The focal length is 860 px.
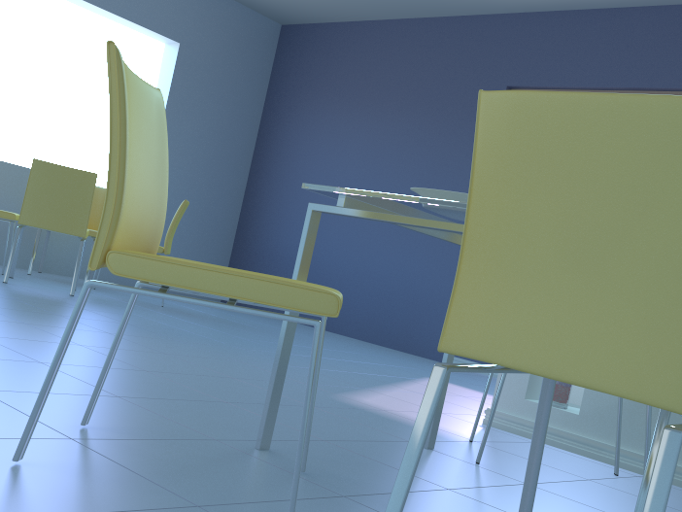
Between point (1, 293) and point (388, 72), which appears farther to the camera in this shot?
point (388, 72)

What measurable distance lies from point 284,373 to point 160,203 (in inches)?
18.4

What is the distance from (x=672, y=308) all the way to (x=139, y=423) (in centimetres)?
125

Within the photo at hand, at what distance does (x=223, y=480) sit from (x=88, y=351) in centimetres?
142

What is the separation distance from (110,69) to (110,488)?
2.21 ft

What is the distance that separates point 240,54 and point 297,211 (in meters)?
1.45

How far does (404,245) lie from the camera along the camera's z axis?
250 inches

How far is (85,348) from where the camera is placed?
9.48 feet

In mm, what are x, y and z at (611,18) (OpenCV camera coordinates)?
(1742, -1525, 5540)

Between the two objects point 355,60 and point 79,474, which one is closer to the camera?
point 79,474

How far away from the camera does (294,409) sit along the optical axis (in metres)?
2.54

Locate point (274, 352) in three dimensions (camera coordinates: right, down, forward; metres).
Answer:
(-0.32, 0.46, 4.15)

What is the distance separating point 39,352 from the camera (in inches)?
102

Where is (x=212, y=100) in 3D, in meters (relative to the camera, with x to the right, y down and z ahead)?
(-1.07, -1.29, 7.26)

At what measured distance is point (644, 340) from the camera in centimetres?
103

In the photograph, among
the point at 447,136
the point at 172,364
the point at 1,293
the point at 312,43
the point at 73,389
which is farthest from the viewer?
the point at 312,43

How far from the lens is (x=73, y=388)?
2.14 m

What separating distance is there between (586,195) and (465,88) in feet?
17.4

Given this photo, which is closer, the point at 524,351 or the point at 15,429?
the point at 524,351

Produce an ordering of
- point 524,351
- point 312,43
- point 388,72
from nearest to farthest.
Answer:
point 524,351 → point 388,72 → point 312,43

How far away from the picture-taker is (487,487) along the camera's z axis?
6.56ft

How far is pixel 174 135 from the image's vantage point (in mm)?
7038

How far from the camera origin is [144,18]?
264 inches
